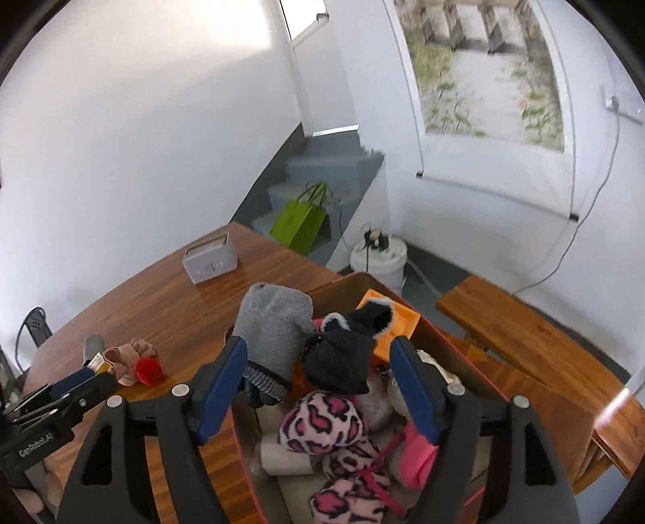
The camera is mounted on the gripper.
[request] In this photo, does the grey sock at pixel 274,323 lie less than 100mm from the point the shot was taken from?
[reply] No.
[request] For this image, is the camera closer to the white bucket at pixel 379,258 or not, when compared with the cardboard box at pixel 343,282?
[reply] No.
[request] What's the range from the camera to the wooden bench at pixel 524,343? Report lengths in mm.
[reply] I'd say 473mm.
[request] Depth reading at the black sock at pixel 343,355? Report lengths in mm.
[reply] 159mm.
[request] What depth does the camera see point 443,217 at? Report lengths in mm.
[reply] Roughly 1075mm from the viewpoint.
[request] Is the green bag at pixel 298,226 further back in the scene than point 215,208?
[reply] No.
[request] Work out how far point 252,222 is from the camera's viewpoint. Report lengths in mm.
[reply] Estimated at 1946mm.
